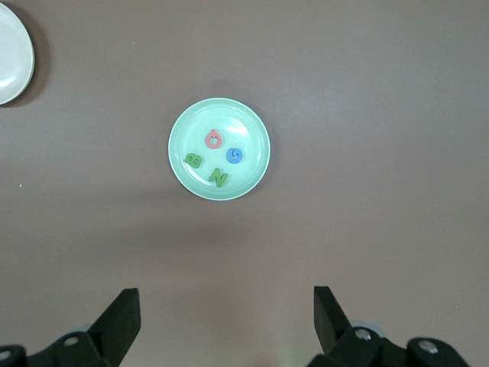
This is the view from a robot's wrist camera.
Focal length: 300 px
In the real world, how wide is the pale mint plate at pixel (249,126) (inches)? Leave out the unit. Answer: 7.9
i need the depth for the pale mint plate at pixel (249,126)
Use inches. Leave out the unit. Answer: 23.1
